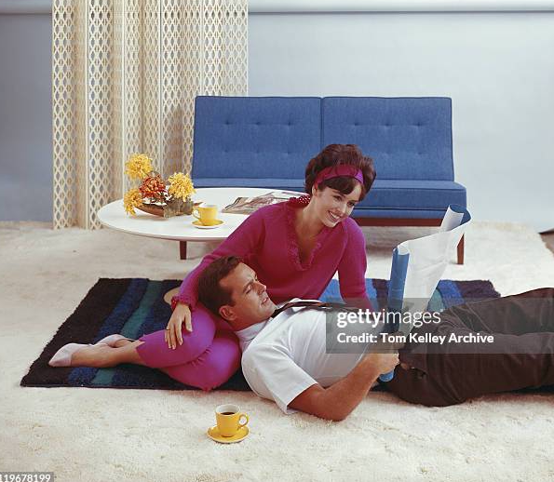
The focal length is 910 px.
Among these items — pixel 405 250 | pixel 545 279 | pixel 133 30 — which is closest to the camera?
pixel 405 250

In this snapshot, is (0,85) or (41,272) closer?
(41,272)

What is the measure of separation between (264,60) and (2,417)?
3.45 metres

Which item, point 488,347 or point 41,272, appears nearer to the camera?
point 488,347

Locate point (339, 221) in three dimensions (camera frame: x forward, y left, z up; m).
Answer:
(2.90, -0.20, 0.06)

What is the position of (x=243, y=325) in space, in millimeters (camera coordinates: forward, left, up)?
(2876, 106, -267)

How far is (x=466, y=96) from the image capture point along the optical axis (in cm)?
553

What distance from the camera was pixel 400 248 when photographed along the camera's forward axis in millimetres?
2421

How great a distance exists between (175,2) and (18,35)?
1124mm

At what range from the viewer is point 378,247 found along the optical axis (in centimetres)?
498

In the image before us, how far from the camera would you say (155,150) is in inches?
209

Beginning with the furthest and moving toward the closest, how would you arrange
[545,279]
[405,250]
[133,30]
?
[133,30] > [545,279] > [405,250]

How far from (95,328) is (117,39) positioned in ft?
7.41

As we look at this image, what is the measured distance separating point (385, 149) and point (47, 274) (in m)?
2.05

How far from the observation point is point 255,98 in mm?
5228

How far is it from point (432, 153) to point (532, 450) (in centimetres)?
290

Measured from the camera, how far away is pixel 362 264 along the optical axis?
2.99 metres

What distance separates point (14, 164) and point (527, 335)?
13.4ft

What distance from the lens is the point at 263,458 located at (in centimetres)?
238

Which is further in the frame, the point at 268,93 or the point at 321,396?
the point at 268,93

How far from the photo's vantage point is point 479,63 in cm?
548

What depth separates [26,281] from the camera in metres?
4.10

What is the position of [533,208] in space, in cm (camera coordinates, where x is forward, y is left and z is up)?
(564, -160, 20)
